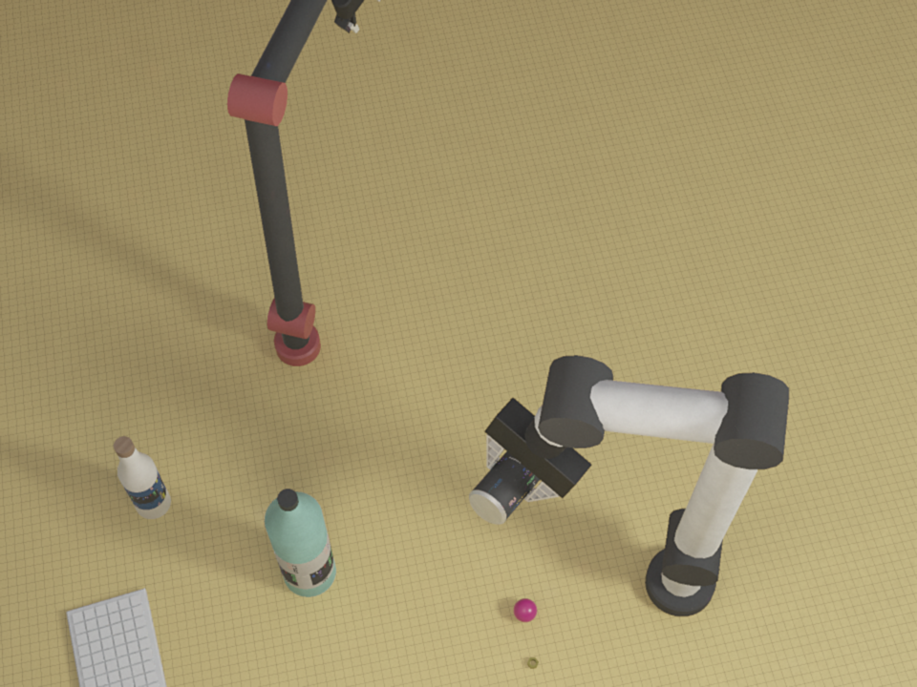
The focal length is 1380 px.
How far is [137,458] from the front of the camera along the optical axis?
2171 millimetres

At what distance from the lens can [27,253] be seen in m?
2.594

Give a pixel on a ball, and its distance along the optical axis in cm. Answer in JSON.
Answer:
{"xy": [524, 610], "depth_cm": 220.2}

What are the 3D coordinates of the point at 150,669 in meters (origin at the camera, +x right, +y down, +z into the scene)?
(-0.489, 0.517, 2.183)

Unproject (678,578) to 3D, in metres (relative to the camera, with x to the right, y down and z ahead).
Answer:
(0.338, 0.361, 2.111)

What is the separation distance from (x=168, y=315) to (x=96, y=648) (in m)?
0.631

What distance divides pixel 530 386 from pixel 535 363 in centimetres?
4.9

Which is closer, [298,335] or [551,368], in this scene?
[551,368]

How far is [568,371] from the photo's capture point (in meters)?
1.788

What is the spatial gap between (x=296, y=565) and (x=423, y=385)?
458mm

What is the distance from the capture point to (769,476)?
2353 mm

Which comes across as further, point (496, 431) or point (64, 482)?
point (64, 482)

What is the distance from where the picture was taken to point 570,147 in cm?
270.3

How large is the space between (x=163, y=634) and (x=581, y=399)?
88.2 cm

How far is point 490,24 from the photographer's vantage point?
2.862 metres

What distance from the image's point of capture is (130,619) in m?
2.226

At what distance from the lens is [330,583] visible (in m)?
2.259

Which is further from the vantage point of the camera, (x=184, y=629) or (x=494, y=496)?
(x=184, y=629)
